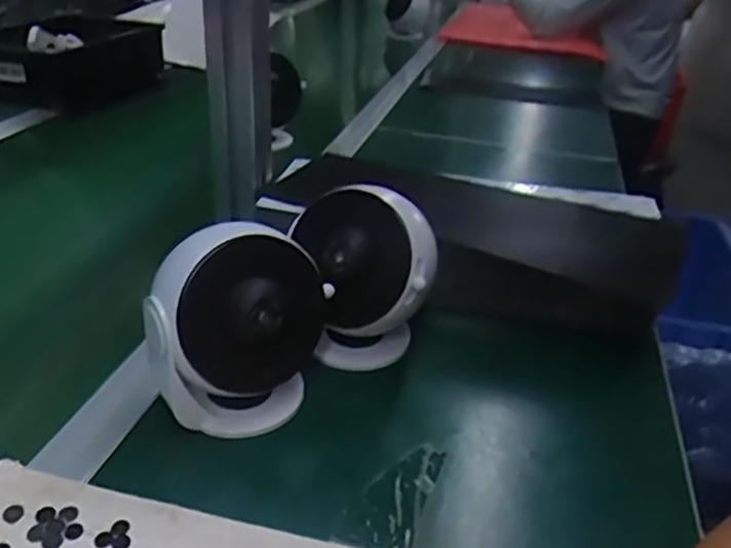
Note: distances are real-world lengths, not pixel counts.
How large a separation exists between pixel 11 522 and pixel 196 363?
12.6cm

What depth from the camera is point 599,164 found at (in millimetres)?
1052

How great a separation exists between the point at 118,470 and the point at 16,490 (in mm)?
54

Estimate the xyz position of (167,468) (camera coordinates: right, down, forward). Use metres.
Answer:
(-0.117, 0.115, 0.403)

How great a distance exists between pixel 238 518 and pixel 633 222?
16.75 inches

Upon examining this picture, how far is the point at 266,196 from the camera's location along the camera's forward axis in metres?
0.58

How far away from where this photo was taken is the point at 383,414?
472 mm

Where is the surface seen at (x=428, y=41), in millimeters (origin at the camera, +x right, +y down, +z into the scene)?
(156, -574, 1676)

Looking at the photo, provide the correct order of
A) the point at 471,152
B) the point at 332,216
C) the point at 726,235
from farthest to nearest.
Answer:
the point at 726,235, the point at 471,152, the point at 332,216

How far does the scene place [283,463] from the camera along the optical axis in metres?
0.42

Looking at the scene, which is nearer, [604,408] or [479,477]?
[479,477]

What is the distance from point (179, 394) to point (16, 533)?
11.3 centimetres

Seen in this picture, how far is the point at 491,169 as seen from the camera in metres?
1.06

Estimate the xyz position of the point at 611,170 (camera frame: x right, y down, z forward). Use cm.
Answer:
(38.6, -16.2, 106.7)

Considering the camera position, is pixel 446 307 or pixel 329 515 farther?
pixel 446 307

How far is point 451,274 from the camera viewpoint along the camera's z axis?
546mm

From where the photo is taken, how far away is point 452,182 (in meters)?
0.65

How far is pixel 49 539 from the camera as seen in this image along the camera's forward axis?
356 millimetres

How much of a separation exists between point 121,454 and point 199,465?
0.05 metres

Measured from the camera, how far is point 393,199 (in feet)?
1.57

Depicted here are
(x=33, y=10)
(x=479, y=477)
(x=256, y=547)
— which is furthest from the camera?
(x=33, y=10)

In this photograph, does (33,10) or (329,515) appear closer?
(329,515)

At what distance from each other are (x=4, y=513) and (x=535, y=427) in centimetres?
32.6
